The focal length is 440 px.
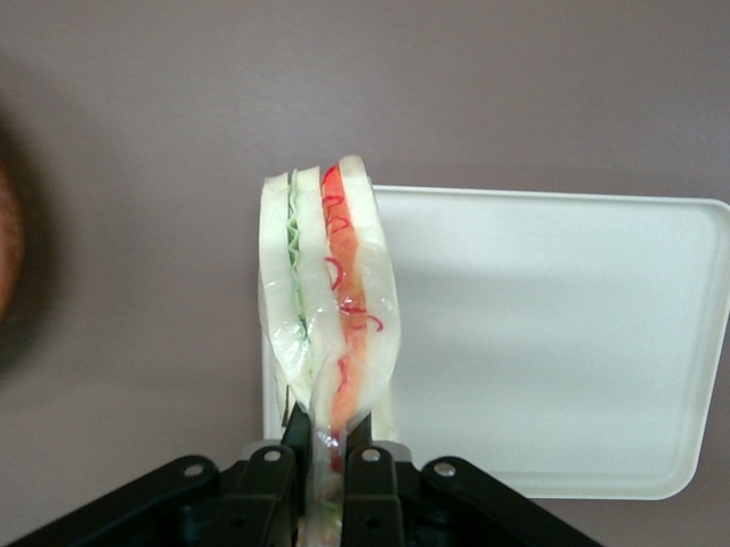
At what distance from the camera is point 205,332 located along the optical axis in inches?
14.40

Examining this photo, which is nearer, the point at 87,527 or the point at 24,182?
the point at 87,527

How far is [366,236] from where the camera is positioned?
165mm

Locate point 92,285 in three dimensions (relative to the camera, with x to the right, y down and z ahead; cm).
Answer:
(-22.2, 0.5, 35.5)

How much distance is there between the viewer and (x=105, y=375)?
0.371m

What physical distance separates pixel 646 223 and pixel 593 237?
4.3 cm

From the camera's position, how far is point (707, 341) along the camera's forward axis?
14.62 inches

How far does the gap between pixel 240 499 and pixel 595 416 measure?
14.81 inches

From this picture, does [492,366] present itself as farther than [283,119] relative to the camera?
Yes

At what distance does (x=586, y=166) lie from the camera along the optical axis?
34.2 centimetres

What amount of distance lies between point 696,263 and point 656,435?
0.509ft

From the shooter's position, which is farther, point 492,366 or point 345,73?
point 492,366

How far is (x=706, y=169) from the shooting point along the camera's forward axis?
0.344 metres

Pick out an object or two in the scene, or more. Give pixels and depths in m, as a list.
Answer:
- sandwich [329,331]: 0.144 m

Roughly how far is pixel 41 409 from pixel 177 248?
0.617ft

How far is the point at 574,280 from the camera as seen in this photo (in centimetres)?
36.0

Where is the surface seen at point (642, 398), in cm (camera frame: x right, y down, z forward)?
(23.9, 10.3, 38.2)

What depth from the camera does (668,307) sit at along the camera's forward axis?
365 millimetres
